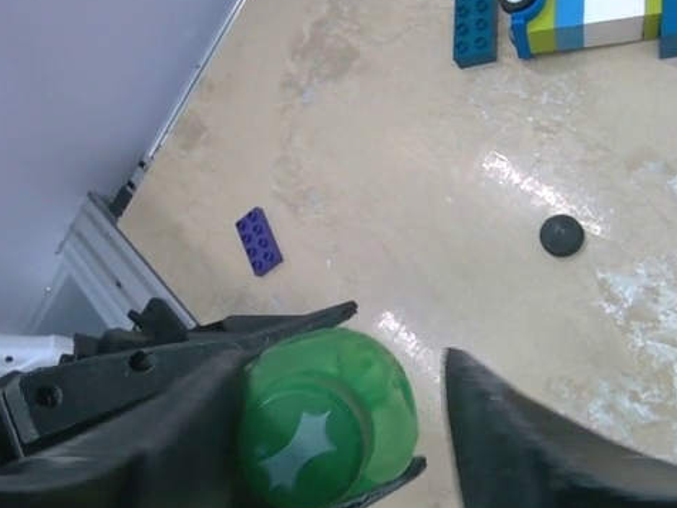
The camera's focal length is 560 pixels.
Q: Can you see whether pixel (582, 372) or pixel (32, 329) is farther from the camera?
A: pixel (32, 329)
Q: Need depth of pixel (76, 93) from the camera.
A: 635 mm
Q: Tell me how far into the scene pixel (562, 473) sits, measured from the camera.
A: 67 mm
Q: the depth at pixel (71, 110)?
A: 642 mm
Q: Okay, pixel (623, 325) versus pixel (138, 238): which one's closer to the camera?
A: pixel (623, 325)
